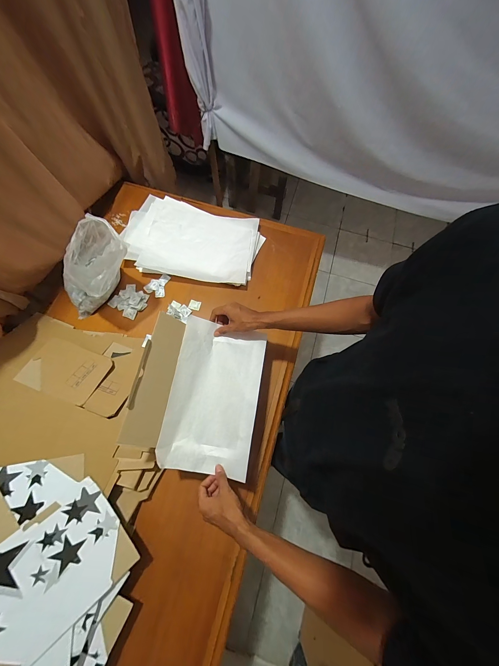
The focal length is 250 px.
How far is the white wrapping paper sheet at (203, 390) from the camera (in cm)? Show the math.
Edges: (213, 322), (186, 472)
Physical span ≈ 35.2 cm
Apparent span = √((213 - 186)² + (472 - 322)²) = 152 px
Distance from the camera = focal length × physical span / apparent span = 250 × 35.2 / 152 = 57.9 cm
